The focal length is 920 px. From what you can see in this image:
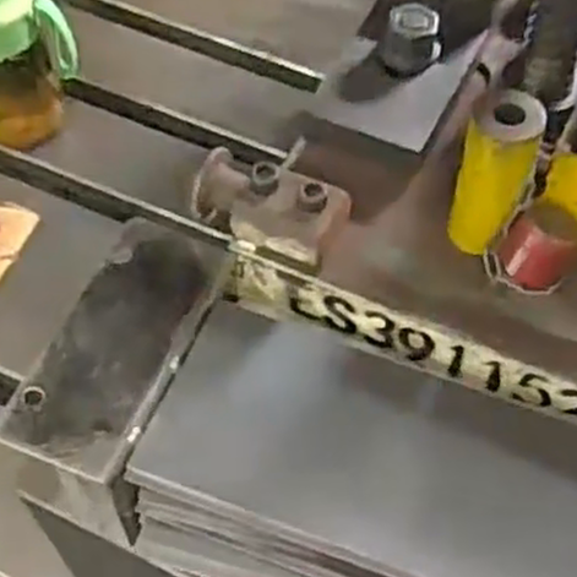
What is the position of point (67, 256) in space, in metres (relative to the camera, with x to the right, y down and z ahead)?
(-0.178, -0.023, 0.768)

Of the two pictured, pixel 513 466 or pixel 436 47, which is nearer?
pixel 513 466

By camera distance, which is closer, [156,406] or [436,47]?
[156,406]

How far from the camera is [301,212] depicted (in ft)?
1.773

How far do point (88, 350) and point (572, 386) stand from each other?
0.908ft

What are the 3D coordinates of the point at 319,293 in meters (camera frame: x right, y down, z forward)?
(0.019, 0.004, 0.570)

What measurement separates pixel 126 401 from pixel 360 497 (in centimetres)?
14.2

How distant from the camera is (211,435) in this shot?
1.688ft

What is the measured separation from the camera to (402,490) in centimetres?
50.7

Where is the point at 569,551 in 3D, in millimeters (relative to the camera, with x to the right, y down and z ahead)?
(153, 143, 478)

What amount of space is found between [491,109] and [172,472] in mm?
263

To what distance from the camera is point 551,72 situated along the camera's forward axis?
22.69 inches

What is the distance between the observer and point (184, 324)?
1.762 feet

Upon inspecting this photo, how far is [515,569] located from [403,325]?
15.7cm

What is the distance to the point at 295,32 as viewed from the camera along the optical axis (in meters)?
0.927

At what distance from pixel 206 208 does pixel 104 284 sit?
0.251 ft

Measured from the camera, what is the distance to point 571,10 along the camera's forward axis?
1.808ft

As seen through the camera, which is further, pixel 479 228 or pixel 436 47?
pixel 436 47

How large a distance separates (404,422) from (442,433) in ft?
0.074

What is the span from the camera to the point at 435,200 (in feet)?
1.902

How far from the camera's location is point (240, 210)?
0.552m
